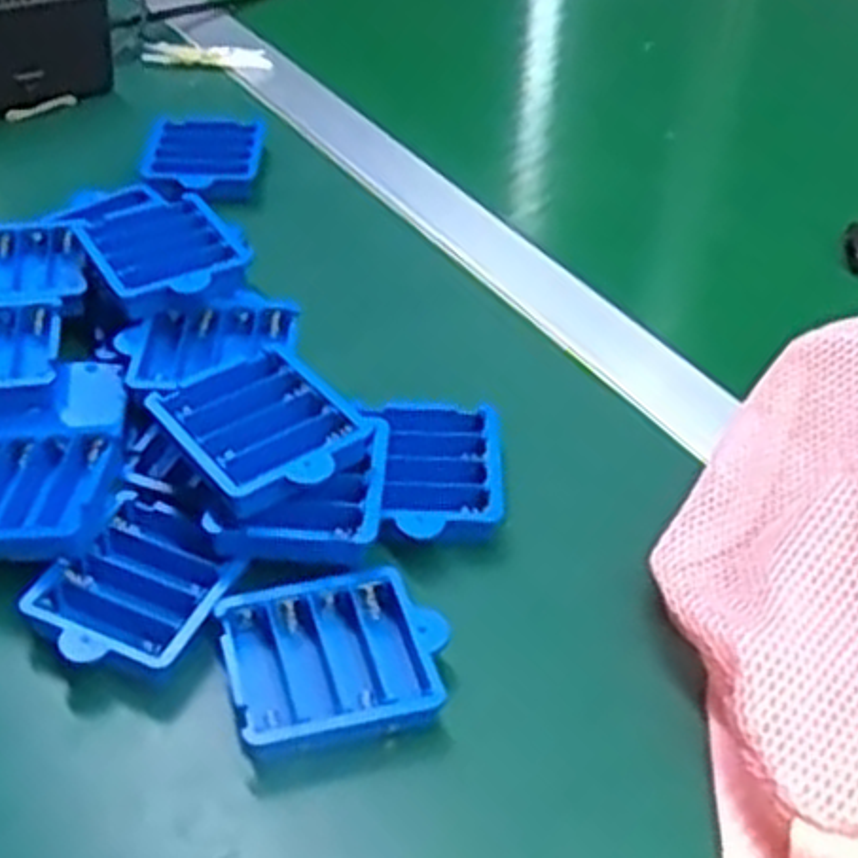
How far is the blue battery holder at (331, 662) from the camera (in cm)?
45.8
